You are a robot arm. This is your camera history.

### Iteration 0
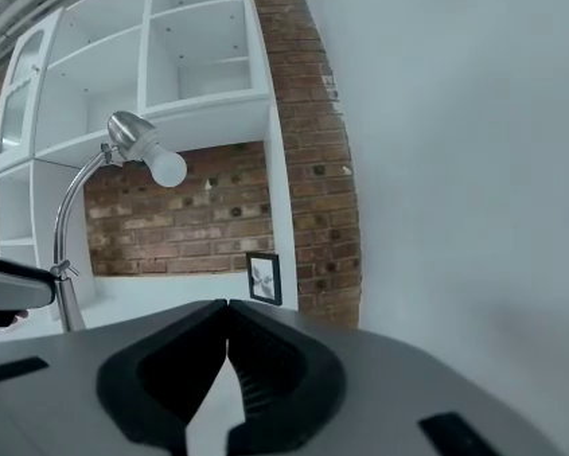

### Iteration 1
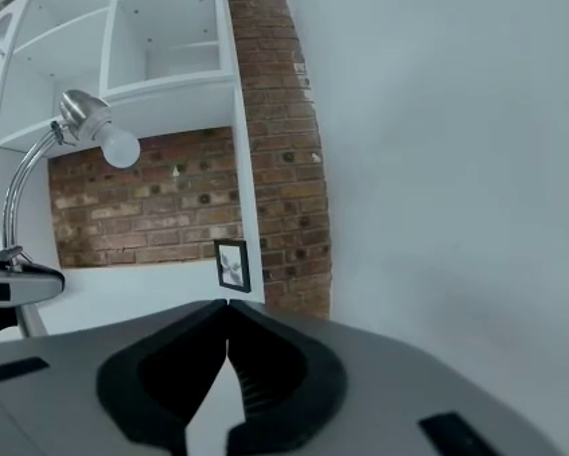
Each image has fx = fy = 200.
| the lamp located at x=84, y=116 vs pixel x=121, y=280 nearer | the lamp located at x=84, y=116 |
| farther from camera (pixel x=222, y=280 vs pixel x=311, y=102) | pixel x=311, y=102 |
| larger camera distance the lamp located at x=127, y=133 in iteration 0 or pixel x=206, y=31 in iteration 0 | pixel x=206, y=31 in iteration 0 |
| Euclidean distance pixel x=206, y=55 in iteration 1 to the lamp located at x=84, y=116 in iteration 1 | 585 mm |
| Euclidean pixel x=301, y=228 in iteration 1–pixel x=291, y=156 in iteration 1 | 259 mm |
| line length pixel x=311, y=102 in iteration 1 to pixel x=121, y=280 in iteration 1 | 939 mm |
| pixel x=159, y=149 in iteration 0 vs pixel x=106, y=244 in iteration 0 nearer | pixel x=159, y=149 in iteration 0 |
